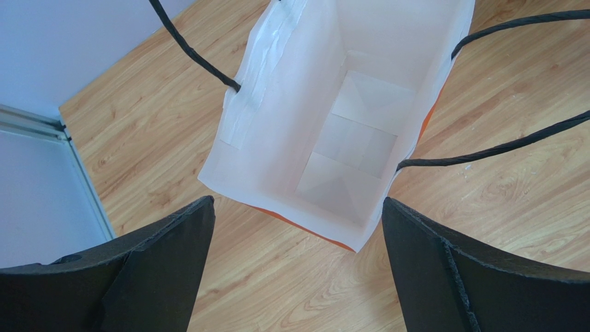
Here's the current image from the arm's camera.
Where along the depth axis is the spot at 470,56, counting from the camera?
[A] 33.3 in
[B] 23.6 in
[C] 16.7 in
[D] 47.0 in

[C]

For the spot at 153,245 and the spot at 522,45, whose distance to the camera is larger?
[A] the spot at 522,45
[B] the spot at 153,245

[A]

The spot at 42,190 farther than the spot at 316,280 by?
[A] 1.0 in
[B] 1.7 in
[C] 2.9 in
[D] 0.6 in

[C]

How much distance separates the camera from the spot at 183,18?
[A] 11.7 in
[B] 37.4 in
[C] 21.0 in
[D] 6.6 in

[C]

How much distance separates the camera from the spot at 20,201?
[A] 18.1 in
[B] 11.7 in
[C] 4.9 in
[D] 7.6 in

[A]

